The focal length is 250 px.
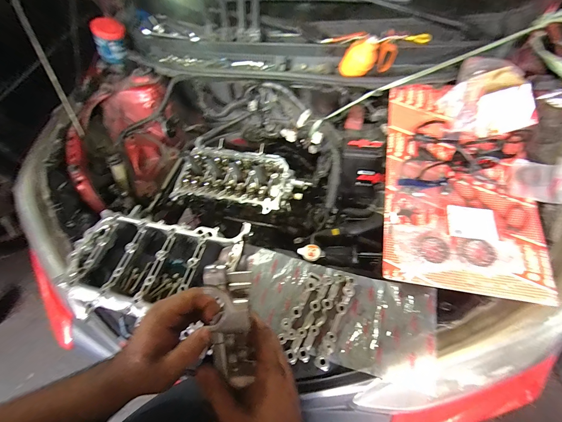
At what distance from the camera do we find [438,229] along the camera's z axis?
0.514 metres

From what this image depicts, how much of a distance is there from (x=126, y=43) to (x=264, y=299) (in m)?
1.007

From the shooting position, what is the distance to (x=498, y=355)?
1.457ft

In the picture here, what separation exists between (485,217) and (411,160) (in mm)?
191

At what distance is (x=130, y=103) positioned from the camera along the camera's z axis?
95.7 centimetres

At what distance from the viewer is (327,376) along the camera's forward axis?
1.524 ft

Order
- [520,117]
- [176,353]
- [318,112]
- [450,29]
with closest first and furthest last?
1. [176,353]
2. [520,117]
3. [450,29]
4. [318,112]

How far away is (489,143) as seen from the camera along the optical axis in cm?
57.5

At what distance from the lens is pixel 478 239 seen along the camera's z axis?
49.2 centimetres

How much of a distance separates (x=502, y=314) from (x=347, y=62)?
0.659 meters

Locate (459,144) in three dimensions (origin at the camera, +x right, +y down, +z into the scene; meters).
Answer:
(0.424, -0.159, 0.589)

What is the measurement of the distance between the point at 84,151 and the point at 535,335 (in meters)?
1.336

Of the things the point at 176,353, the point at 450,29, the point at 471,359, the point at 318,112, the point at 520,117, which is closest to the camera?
the point at 176,353

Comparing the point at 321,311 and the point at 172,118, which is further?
the point at 172,118

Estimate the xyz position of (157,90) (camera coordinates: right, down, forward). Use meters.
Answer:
(-0.489, -0.478, 0.979)

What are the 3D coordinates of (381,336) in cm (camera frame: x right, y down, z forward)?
(19.5, 24.2, 47.8)

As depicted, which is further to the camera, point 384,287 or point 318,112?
point 318,112

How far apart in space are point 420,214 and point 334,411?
1.437ft

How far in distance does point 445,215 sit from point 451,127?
226 mm

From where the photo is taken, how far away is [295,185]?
0.850 m

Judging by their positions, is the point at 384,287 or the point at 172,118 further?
the point at 172,118

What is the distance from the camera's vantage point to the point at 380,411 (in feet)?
1.579

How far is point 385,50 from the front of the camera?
0.640 meters
